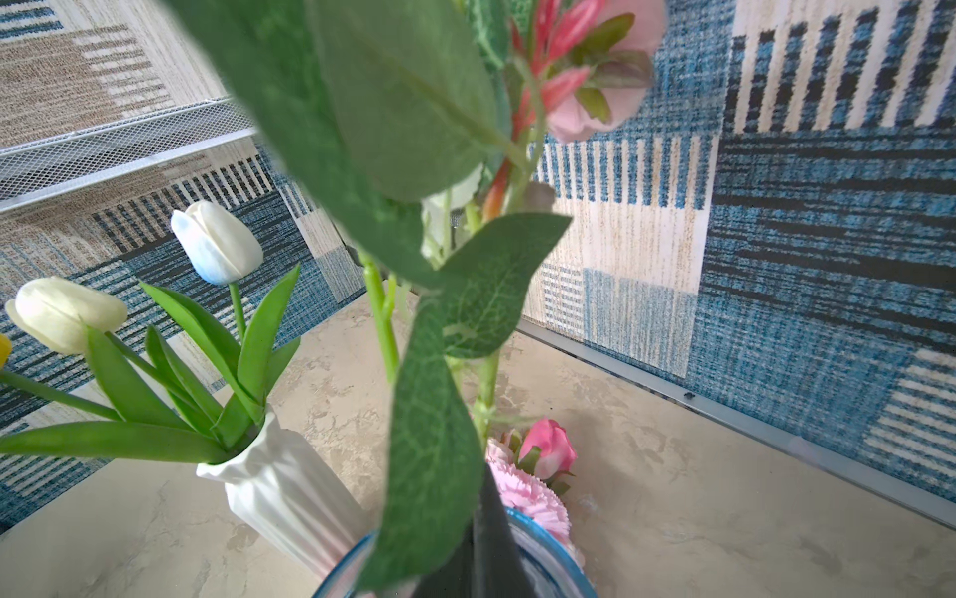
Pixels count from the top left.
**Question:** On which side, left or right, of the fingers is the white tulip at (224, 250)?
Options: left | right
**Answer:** left

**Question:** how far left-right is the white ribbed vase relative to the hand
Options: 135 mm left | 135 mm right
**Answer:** 135 mm left

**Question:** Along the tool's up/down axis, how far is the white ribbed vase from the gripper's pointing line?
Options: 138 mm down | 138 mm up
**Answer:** 138 mm down

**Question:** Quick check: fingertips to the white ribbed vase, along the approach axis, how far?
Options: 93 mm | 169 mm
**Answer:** 93 mm

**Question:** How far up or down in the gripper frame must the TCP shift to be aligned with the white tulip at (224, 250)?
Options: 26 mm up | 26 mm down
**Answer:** 26 mm up

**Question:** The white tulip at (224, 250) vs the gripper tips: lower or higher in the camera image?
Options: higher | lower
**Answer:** higher

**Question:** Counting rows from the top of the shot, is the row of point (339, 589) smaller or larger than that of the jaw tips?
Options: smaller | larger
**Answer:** larger

